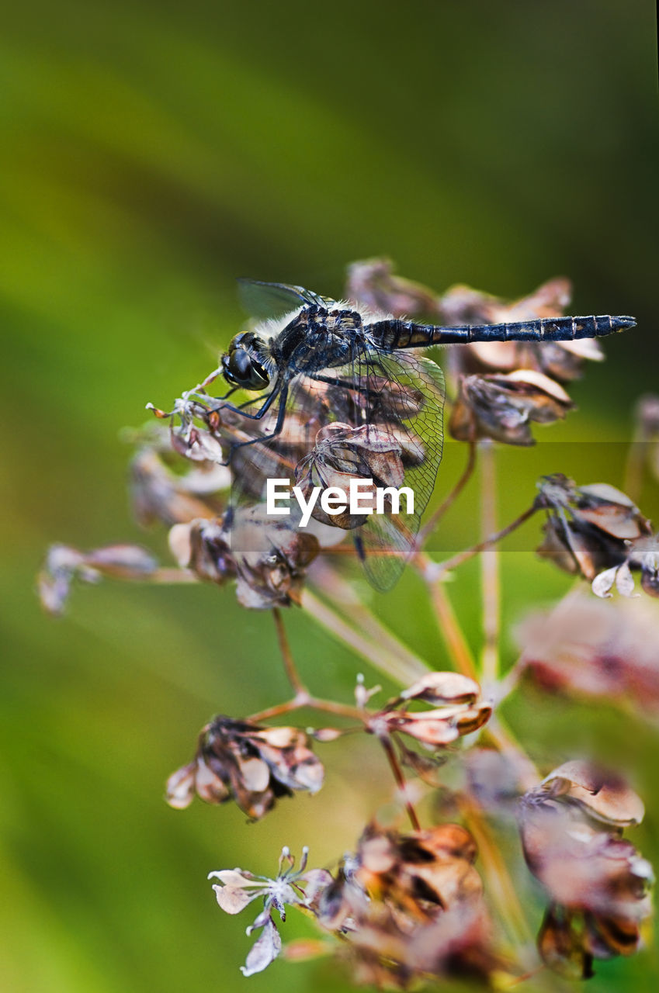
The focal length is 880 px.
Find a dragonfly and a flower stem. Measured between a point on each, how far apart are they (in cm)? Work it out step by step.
Dragonfly: pixel (354, 396), depth: about 6.5 cm
Flower stem: pixel (490, 568), depth: about 7.6 cm
Gap in the image plane: about 1.8 cm
Depth gap = 7.6 - 6.5 = 1.1 cm
Total distance = sqrt(gap in the image plane^2 + depth gap^2) = sqrt(1.8^2 + 1.1^2) = 2.1 cm
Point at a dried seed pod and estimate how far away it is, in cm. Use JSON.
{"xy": [247, 766], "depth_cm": 6.3}
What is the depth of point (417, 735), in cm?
6.2
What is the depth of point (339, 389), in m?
0.066
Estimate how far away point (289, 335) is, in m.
0.068
